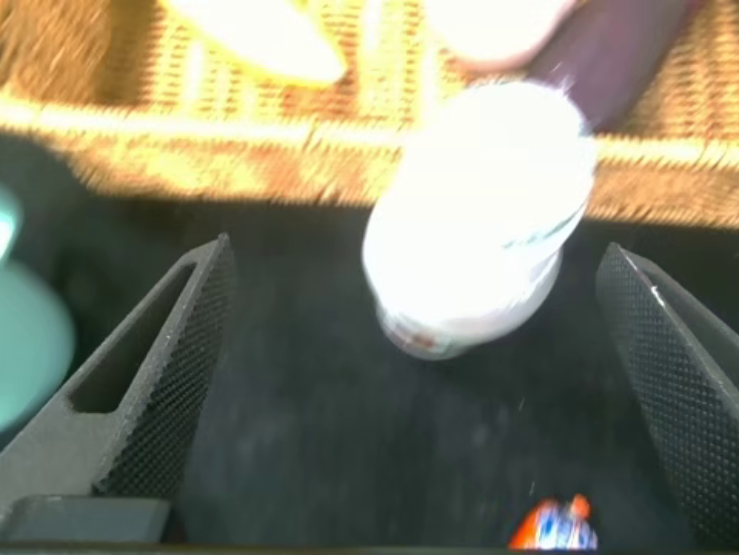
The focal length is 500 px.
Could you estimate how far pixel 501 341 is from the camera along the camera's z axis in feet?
0.698

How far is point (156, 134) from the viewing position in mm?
173

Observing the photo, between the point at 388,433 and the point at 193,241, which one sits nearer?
the point at 388,433

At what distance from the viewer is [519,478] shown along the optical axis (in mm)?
202

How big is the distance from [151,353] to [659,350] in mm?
100

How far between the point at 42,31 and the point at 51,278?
106mm

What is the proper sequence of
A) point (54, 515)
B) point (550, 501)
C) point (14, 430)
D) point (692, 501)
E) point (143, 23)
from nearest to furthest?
1. point (54, 515)
2. point (692, 501)
3. point (550, 501)
4. point (14, 430)
5. point (143, 23)

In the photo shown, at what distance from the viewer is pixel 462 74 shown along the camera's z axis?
0.765 ft

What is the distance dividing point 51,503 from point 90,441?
1.0cm

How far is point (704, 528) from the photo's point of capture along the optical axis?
84 mm

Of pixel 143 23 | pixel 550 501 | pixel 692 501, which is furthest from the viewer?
pixel 143 23

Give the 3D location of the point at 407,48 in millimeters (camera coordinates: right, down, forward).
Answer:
(18, -109, 239)

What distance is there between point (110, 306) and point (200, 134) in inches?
4.13

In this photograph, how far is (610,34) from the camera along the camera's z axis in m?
0.185

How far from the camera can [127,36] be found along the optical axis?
0.816 ft

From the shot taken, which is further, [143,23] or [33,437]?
[143,23]

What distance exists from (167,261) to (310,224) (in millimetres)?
68

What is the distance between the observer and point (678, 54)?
9.06 inches

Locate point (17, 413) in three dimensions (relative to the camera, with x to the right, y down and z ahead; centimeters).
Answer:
(-14.7, 5.7, 20.8)

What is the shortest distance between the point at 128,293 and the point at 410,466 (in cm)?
14.8

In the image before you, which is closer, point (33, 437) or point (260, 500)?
point (33, 437)

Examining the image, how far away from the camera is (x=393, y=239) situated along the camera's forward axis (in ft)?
0.391

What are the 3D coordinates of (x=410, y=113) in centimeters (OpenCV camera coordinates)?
(1.9, -7.6, 23.3)
